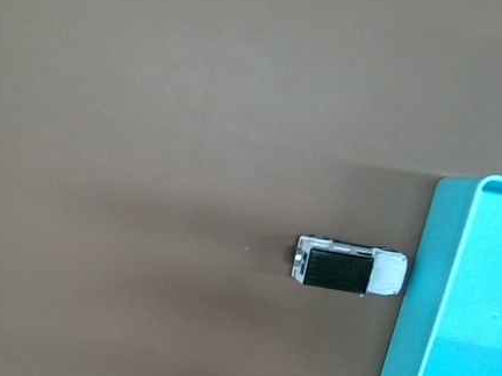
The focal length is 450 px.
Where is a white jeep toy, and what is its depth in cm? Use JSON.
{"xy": [350, 267], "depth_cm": 47.9}
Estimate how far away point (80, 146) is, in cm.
51.5
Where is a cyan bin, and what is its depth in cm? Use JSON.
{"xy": [431, 301], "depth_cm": 45.4}
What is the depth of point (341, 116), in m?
0.49
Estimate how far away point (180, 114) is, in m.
0.50
